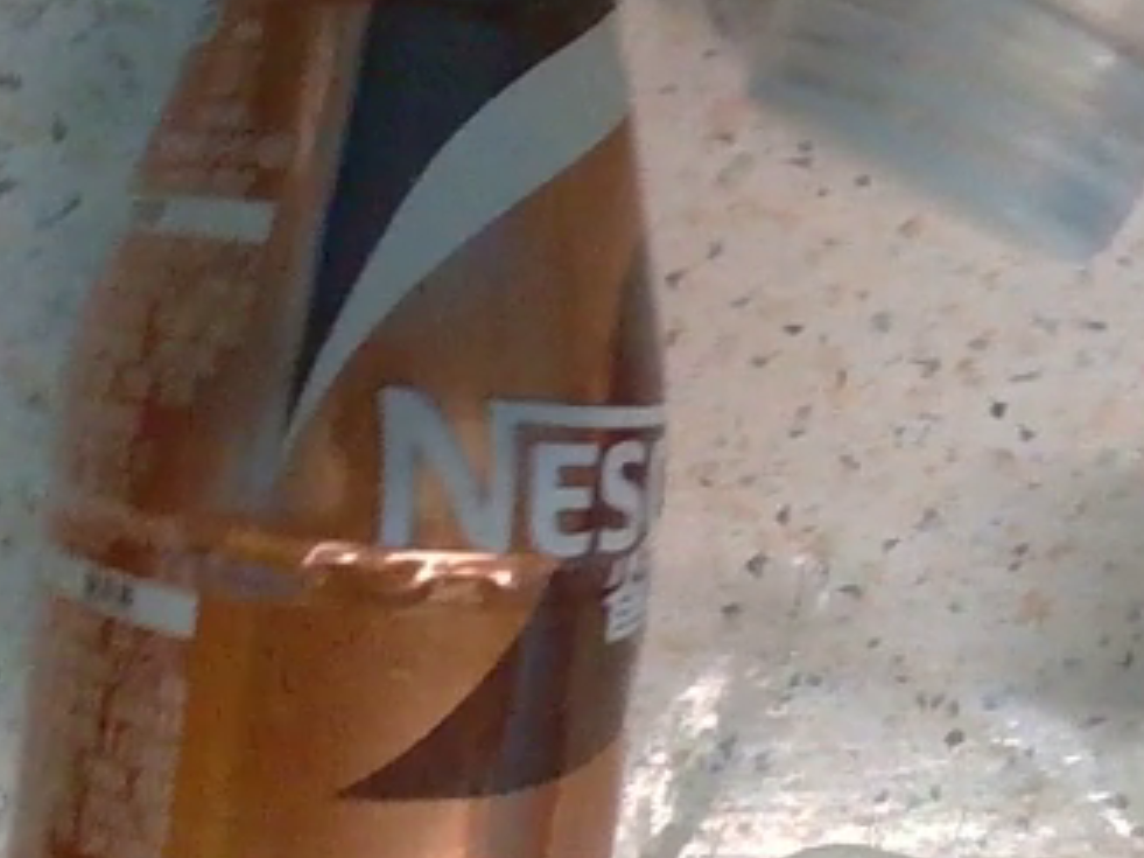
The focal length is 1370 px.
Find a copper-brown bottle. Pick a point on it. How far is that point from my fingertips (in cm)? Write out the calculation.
Where the fingertips would meet: pixel (627, 792), depth ≈ 9.3 cm
Copper-brown bottle: pixel (369, 509), depth ≈ 10.6 cm
Forward = object depth - fingertip depth = 10.6 - 9.3 = 1.3 cm
Right of the fingertips ≈ -2.0 cm
Down from the fingertips ≈ -1.7 cm
Total distance = √(forward² + right² + down²) = √(1.3² + (-2.0)² + (-1.7)²) = 2.9 cm
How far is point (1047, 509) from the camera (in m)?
0.177
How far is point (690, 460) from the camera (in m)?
0.169
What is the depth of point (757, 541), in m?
0.172
